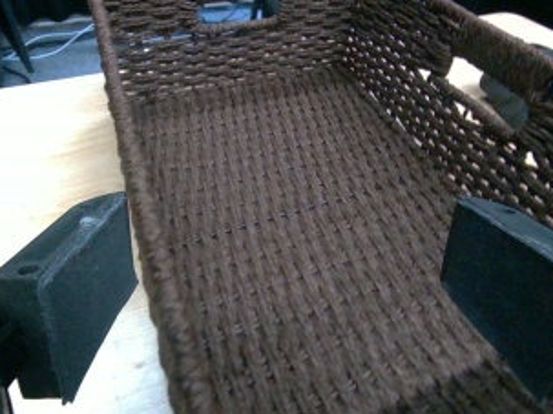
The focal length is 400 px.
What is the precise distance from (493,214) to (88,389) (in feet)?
0.705

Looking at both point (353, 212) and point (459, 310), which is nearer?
point (459, 310)

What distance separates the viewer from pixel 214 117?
37.7cm

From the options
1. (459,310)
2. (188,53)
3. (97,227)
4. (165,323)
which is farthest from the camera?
(188,53)

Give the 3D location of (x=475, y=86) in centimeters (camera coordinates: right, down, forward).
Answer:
(22.9, -13.9, 47.0)

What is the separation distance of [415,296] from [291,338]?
0.087m

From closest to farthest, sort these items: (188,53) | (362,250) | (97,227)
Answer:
1. (97,227)
2. (362,250)
3. (188,53)

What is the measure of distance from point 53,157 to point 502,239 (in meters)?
0.350

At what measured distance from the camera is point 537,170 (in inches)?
10.75

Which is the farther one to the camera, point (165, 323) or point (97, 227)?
point (165, 323)

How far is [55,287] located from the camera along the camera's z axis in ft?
0.215

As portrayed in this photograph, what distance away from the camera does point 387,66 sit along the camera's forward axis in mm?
381

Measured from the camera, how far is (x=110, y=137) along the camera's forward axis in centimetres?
35.8

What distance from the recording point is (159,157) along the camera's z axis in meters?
0.330

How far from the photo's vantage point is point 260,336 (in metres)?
0.231

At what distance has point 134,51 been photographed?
35.0cm

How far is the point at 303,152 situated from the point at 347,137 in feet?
0.160

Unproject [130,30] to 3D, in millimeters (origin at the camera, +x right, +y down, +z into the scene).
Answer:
(-128, -155, 336)

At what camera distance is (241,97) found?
1.325ft

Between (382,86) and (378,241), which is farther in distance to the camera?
(382,86)

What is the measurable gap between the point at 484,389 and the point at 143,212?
0.206 meters

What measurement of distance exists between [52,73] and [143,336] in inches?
66.73

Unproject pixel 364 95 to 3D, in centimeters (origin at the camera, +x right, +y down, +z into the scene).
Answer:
(9.1, -11.6, 41.8)
